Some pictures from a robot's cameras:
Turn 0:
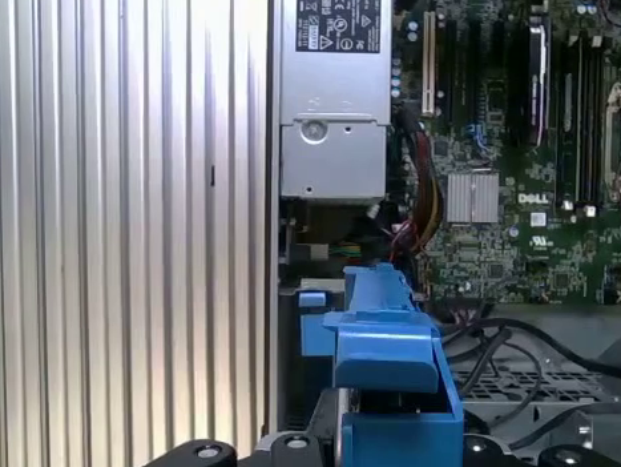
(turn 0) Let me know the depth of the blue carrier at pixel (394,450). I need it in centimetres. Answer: About 10.2 centimetres.
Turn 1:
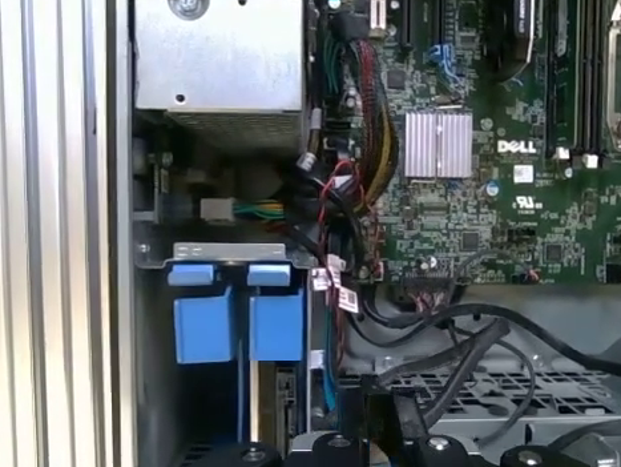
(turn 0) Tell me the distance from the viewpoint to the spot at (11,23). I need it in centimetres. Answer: About 49.3 centimetres.
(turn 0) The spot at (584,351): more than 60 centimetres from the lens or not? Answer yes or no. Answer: No.
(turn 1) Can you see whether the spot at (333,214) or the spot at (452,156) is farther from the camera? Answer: The spot at (452,156).
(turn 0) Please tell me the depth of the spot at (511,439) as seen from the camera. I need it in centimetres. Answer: About 37.4 centimetres.
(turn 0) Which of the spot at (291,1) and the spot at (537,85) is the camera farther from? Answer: The spot at (537,85).
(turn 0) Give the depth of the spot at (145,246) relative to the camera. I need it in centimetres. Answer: About 48.7 centimetres.
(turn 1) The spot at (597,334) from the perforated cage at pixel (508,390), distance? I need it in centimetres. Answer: About 9.8 centimetres.
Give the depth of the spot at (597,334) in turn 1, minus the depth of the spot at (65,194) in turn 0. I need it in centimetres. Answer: -12.3 centimetres.
